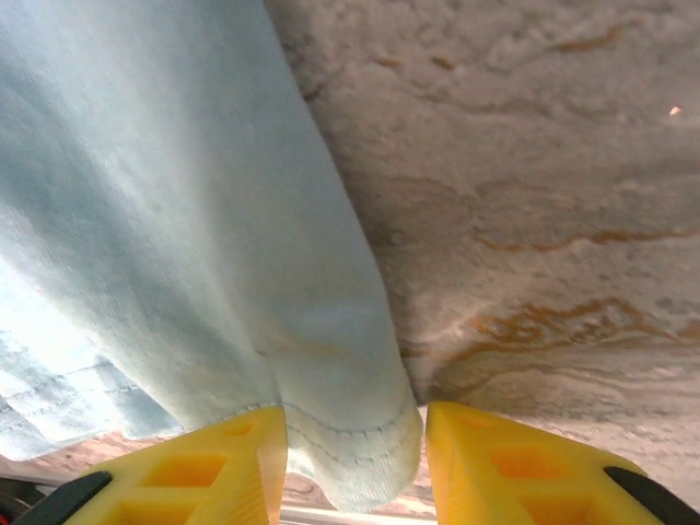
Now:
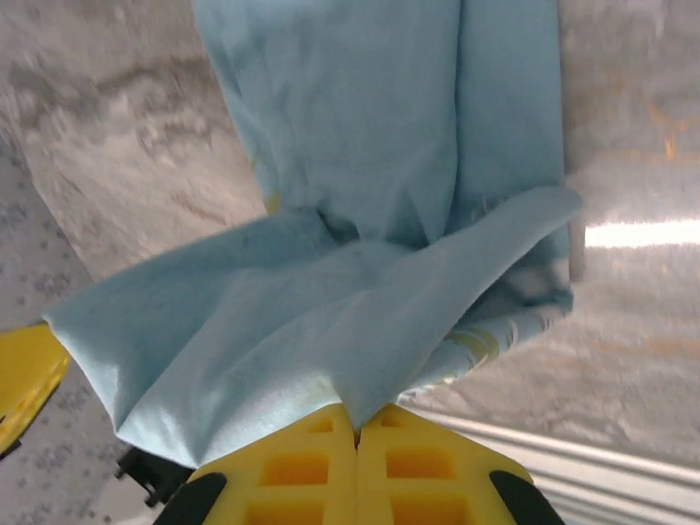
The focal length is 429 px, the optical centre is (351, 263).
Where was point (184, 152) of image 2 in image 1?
out of view
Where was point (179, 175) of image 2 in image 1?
out of view
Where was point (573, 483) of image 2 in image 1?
out of view
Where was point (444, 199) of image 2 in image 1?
out of view
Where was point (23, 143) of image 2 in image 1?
out of view
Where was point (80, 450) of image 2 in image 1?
out of view
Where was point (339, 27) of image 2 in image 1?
out of view
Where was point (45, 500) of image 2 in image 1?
out of view
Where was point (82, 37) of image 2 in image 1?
out of view
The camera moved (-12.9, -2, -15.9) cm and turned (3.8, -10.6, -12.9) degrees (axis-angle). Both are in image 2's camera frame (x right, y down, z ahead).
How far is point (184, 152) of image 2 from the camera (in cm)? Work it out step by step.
Same point in image 1: out of view, so can't triangulate
Depth ≈ 36.3 cm
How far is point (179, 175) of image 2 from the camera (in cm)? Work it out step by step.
Same point in image 1: out of view, so can't triangulate
Depth ≈ 38.3 cm
